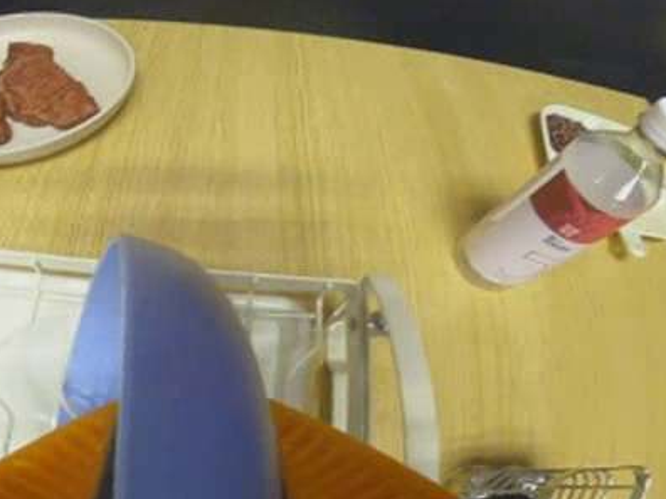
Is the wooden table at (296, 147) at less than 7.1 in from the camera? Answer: No
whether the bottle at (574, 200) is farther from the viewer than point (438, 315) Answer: No
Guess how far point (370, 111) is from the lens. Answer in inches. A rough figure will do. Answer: 16
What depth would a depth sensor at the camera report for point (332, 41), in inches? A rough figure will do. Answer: 18
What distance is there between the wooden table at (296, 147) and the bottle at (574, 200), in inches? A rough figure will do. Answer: 8
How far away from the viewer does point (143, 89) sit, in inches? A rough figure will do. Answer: 15
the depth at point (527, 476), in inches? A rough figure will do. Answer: 11
